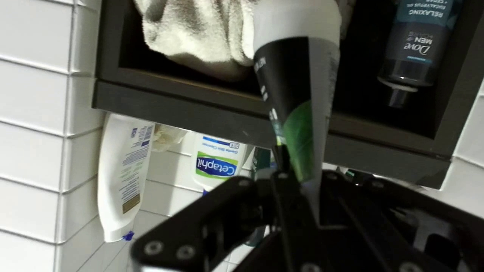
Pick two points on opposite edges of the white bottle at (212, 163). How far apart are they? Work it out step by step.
True size ≈ 9.4 cm
Endpoints: (192, 159), (239, 170)
Size in pixels = √((239 − 192)² + (170 − 159)²) = 48 px
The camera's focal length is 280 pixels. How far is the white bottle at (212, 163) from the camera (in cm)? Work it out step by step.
Depth = focal length × true size ÷ size in pixels = 280 × 9.4 ÷ 48 = 54.8 cm
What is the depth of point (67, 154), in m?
0.34
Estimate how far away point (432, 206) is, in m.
0.10
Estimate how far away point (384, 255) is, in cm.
7.3
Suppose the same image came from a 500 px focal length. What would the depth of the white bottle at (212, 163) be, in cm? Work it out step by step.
Depth = focal length × true size ÷ size in pixels = 500 × 9.4 ÷ 48 = 97.9 cm
